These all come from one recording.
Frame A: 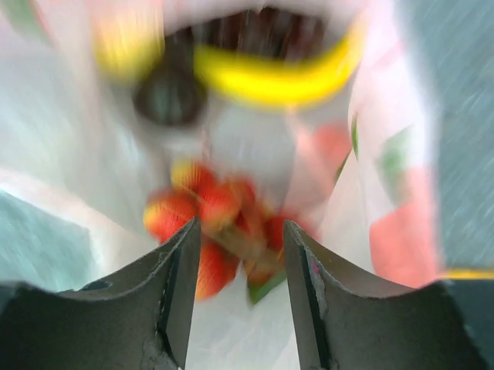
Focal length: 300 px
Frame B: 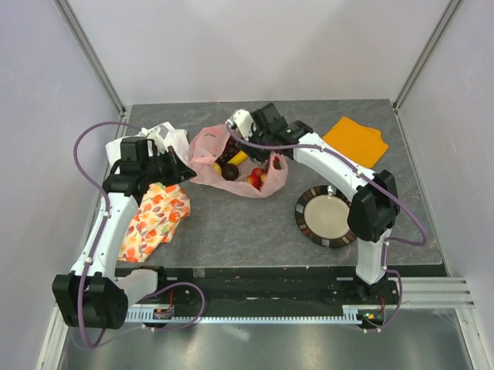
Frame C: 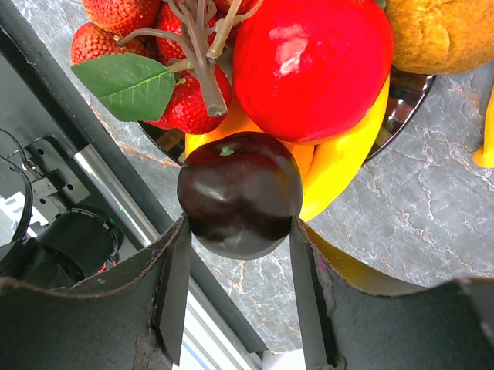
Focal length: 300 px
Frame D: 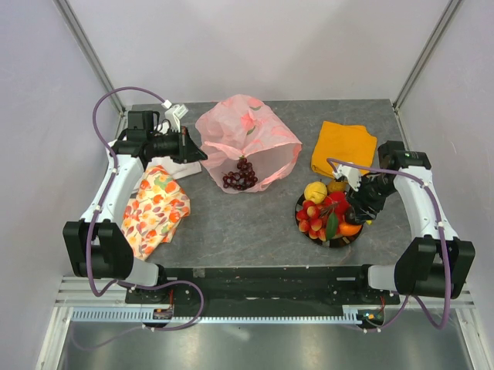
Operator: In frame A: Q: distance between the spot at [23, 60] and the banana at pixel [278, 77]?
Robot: about 22.0 cm
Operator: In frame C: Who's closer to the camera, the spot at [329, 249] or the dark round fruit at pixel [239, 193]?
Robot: the spot at [329, 249]
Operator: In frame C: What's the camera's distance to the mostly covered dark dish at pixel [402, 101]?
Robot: about 20.2 cm
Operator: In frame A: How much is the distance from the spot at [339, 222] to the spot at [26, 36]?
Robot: about 34.3 cm
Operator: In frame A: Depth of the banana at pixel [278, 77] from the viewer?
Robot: about 25.1 cm
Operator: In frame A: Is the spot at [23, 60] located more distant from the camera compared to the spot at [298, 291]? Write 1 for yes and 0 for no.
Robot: 1
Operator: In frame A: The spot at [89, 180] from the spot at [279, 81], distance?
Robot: about 19.7 cm
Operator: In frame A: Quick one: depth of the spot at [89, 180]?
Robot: about 28.2 cm
